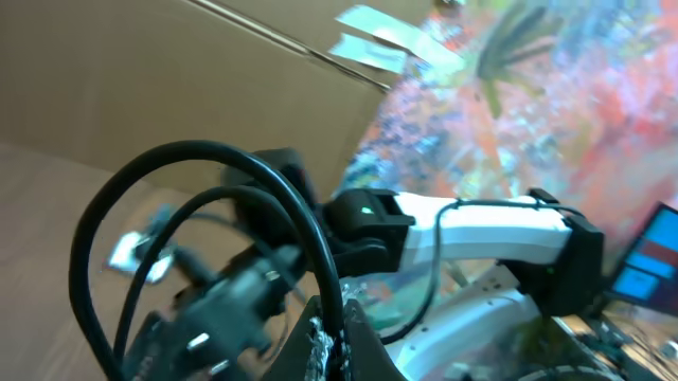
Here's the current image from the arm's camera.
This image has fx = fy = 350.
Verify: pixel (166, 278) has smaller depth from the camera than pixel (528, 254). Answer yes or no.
No.
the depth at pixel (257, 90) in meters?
0.782 m.
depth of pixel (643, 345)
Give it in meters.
1.325 m.
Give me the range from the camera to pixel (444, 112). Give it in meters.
0.919 m.
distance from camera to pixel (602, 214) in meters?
1.236 m.
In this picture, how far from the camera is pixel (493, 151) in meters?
1.012 m.
